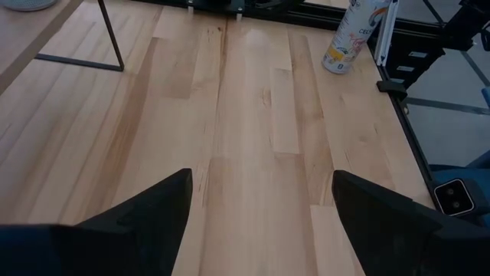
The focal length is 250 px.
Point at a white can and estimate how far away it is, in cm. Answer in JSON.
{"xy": [364, 12], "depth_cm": 39.4}
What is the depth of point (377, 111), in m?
0.456
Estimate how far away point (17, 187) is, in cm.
29.0
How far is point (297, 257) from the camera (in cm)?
29.5
